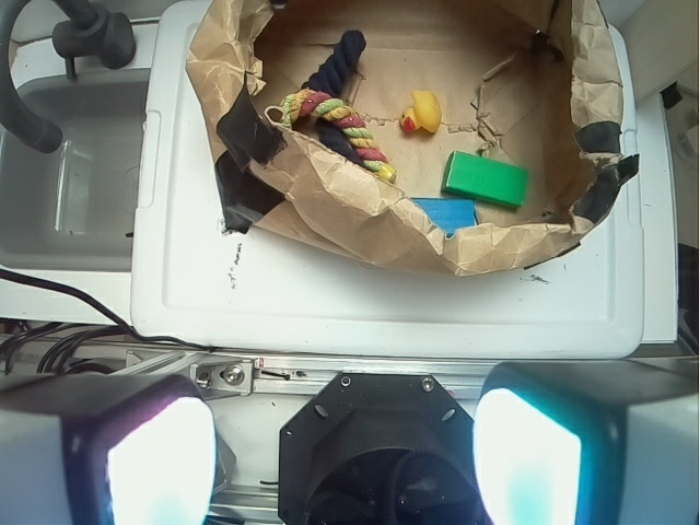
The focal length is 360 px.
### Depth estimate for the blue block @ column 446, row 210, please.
That's 27.5 cm.

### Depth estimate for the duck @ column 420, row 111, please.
That's 27.3 cm.

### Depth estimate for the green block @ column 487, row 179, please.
That's 27.2 cm.

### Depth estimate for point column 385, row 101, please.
That's 29.4 cm.

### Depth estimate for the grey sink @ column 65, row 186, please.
That's 34.8 cm.

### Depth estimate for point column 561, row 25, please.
That's 21.1 cm.

